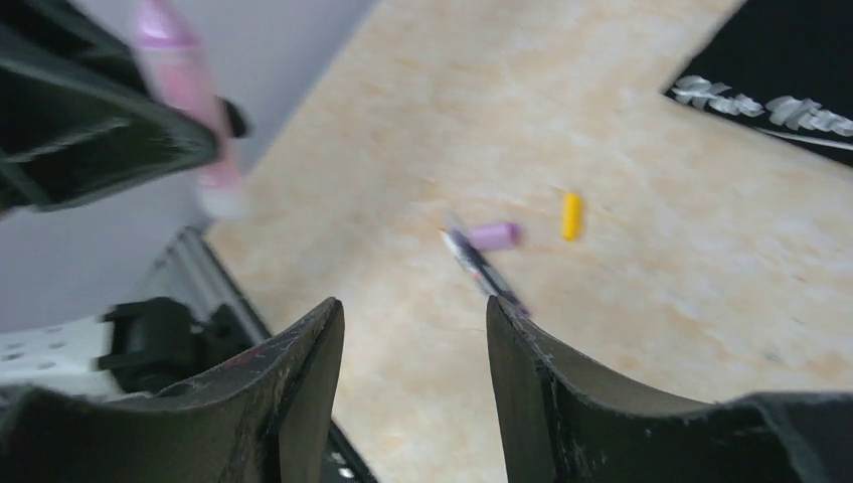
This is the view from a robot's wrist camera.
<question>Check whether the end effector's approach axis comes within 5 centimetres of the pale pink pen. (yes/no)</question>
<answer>no</answer>
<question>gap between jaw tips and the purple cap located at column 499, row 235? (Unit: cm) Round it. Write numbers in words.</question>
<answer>twenty-five centimetres</answer>
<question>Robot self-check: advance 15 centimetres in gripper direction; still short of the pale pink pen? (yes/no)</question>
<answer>no</answer>
